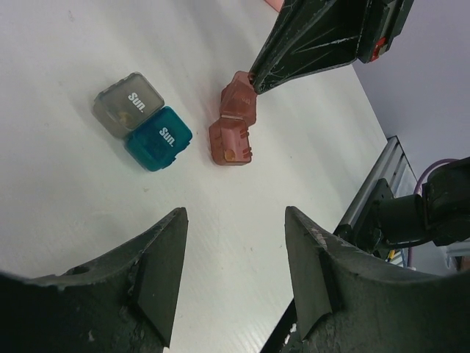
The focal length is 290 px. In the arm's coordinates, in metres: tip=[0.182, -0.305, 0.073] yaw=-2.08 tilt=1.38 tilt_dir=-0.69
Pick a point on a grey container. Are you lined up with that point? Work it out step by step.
Grey container: pixel (131, 101)
Spot straight below the gripper: (169, 235)
Offset right in the image ≈ -0.049 m
Offset up in the image ≈ 0.072 m
Image right, in the arm's axes = (cos(yaw), sin(yaw)) = (cos(-2.08), sin(-2.08)) = (-0.487, -0.873)
Image up, in the arm's axes = (-sin(yaw), cos(yaw)) = (0.873, -0.487)
Move = offset right × image right + offset up × image up = -0.049 × (-0.487, -0.873) + 0.072 × (0.873, -0.487) = (0.087, 0.008) m
Target = tip + move = (0.182, -0.305) + (0.087, 0.008) = (0.269, -0.297) m
Distance to move = √(0.087² + 0.008²) = 0.087 m
Lined up (within 0.02 m)? 0.087 ≥ 0.02, so no
